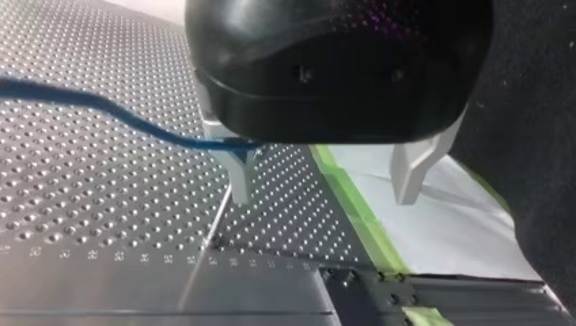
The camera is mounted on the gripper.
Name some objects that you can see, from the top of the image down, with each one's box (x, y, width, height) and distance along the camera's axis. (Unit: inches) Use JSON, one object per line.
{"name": "green tape", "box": [311, 145, 98, 129], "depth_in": 20.5}
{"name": "white paper sheet", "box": [329, 145, 212, 135], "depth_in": 25.7}
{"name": "green tape", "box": [455, 160, 57, 55], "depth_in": 34.1}

